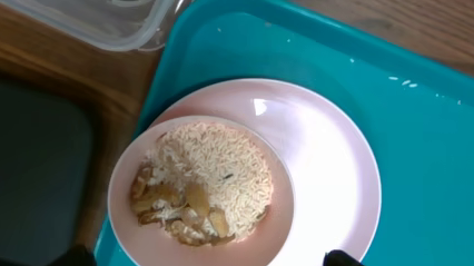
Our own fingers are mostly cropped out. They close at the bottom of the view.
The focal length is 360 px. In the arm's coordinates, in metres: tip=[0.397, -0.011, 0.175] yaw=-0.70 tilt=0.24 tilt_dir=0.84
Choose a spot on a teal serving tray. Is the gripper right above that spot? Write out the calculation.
Teal serving tray: at (467, 145)
Spot straight below the gripper: (206, 134)
Error right in the picture ≈ 0.199 m
Error up in the picture ≈ -0.009 m
Picture right, in the arm's axes = (cos(yaw), sin(yaw)) = (cos(-0.70), sin(-0.70)) = (0.765, -0.644)
Picture up, in the arm's axes = (-sin(yaw), cos(yaw)) = (0.644, 0.765)
Move = error right × picture right + error up × picture up = 0.199 × (0.765, -0.644) + (-0.009) × (0.644, 0.765) = (0.146, -0.135) m
New position = tip + move = (0.397, -0.011) + (0.146, -0.135) = (0.543, -0.146) m
Length of the move = √(0.146² + (-0.135)²) = 0.199 m
Lined up (within 0.02 m)? 0.199 ≥ 0.02, so no
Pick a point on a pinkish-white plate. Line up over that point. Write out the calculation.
Pinkish-white plate: at (309, 130)
Spot straight below the gripper: (206, 134)
Error right in the picture ≈ 0.074 m
Error up in the picture ≈ 0.002 m
Picture right, in the arm's axes = (cos(yaw), sin(yaw)) = (cos(-0.70), sin(-0.70)) = (0.765, -0.644)
Picture up, in the arm's axes = (-sin(yaw), cos(yaw)) = (0.644, 0.765)
Move = error right × picture right + error up × picture up = 0.074 × (0.765, -0.644) + 0.002 × (0.644, 0.765) = (0.058, -0.046) m
New position = tip + move = (0.397, -0.011) + (0.058, -0.046) = (0.455, -0.057) m
Length of the move = √(0.058² + (-0.046)²) = 0.074 m
Lined up before moving (within 0.02 m)? 0.074 ≥ 0.02, so no
